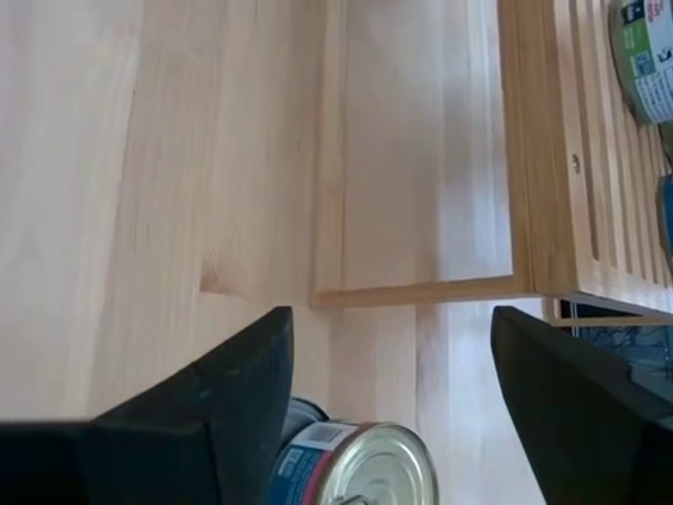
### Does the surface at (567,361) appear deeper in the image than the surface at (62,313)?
no

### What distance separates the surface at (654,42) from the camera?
approx. 242mm

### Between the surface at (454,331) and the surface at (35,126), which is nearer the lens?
the surface at (35,126)

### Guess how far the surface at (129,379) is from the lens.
approx. 217mm

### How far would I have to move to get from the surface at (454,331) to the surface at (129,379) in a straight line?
approx. 279mm

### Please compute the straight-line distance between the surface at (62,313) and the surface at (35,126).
approx. 83mm

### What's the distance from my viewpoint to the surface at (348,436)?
approx. 214mm

